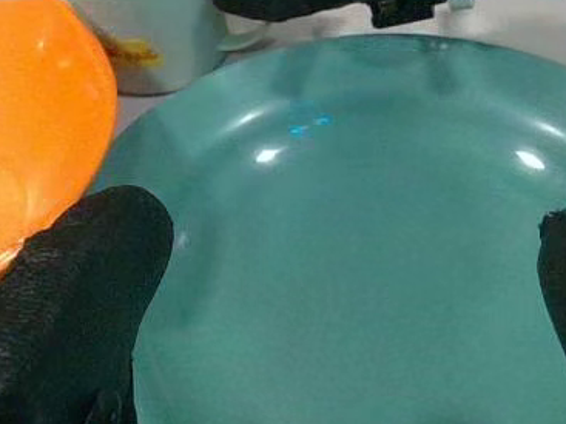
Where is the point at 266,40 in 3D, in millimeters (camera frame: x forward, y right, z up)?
(345, -9, 95)

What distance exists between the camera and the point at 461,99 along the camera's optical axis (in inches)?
10.83

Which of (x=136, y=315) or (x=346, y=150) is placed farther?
(x=346, y=150)

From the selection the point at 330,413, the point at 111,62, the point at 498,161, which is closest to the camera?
the point at 330,413

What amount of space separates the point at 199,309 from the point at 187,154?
0.067 meters

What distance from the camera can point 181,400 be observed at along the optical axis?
0.202 m

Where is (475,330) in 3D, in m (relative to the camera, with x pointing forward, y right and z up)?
(0.211, 0.064, -0.039)

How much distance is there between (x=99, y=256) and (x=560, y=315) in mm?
67

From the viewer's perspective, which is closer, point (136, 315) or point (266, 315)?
point (136, 315)

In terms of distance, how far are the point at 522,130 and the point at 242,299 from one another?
0.137m

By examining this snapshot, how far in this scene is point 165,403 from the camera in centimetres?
19.9

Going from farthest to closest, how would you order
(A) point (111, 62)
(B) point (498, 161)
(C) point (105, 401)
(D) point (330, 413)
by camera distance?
(A) point (111, 62), (B) point (498, 161), (D) point (330, 413), (C) point (105, 401)

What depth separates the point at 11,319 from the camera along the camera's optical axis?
65 millimetres

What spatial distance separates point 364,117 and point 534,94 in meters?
0.072

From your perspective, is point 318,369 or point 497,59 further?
point 497,59

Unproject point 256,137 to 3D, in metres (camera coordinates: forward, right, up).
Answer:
(0.273, -0.011, 0.032)

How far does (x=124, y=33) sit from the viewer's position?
293 mm

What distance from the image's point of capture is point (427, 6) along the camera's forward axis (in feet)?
0.828

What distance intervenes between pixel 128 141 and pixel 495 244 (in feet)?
0.481

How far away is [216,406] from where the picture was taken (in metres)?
0.201

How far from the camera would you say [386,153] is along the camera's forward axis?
0.879 ft

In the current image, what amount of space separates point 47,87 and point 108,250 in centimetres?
22.3

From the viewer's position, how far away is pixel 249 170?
265 millimetres
